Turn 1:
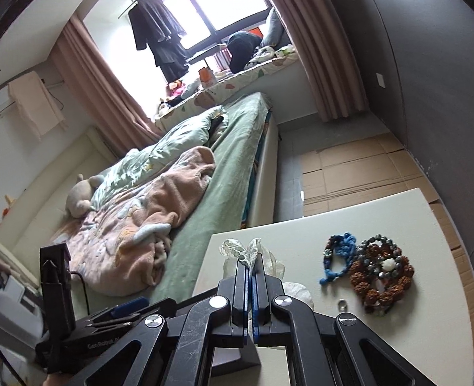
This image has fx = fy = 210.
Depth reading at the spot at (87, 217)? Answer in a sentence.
The spot at (87, 217) sits about 1165mm away.
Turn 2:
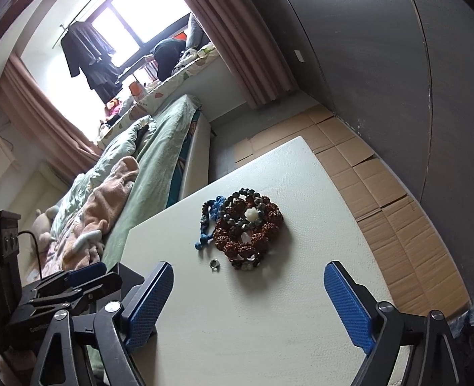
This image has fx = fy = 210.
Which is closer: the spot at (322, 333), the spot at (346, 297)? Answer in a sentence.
The spot at (346, 297) sits closer.
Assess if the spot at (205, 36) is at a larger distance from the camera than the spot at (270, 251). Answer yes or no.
Yes.
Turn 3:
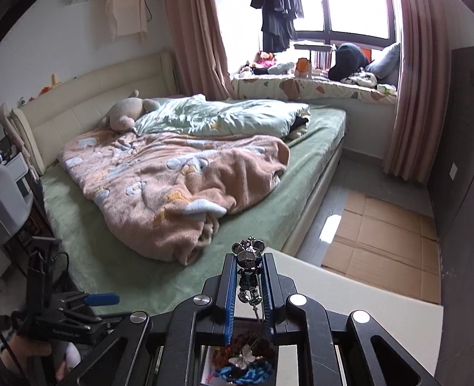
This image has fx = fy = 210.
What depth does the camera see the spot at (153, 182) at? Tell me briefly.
Somewhere near 574mm.
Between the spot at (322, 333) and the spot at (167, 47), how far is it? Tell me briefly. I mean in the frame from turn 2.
About 2248mm.
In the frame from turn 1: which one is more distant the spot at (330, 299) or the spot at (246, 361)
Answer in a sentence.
My answer is the spot at (330, 299).
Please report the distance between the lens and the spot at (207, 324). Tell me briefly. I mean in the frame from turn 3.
66mm, roughly.
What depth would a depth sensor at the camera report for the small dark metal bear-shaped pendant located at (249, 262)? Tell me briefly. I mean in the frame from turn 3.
Close to 108mm.
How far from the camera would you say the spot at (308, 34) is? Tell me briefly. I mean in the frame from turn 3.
Around 1905mm.
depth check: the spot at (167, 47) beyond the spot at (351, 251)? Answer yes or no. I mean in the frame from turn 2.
Yes.
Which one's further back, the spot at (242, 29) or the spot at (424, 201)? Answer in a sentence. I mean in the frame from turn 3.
My answer is the spot at (242, 29).
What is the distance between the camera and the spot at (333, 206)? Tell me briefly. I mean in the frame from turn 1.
Approximately 909mm.
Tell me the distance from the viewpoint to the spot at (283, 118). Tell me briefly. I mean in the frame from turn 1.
1695mm.
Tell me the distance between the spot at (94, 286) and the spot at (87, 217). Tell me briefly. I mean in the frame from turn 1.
~938mm
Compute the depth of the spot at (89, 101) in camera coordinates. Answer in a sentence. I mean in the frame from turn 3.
The camera is 1469mm from the spot at (89, 101).
